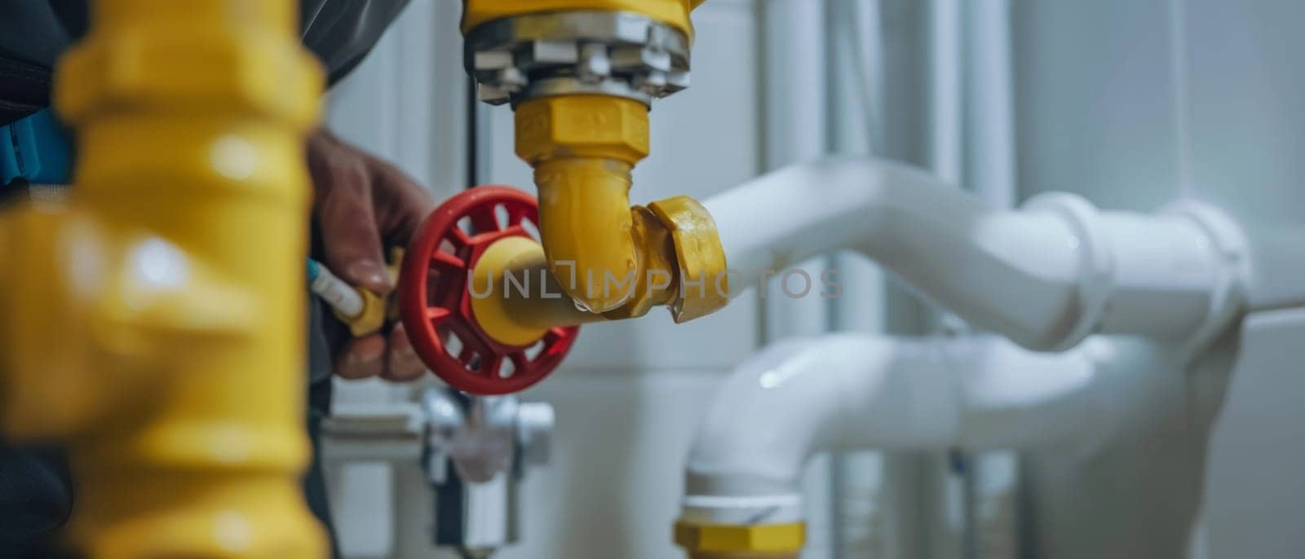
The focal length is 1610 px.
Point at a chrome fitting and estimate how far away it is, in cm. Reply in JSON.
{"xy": [576, 58], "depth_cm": 54.1}
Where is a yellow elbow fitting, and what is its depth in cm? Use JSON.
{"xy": [607, 217], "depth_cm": 57.2}
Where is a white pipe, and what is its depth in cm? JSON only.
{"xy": [991, 252], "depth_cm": 79.1}
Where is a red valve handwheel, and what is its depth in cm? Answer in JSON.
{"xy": [453, 298], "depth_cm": 65.5}
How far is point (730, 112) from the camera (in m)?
1.010
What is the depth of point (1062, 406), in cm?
86.1
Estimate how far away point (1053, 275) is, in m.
0.791
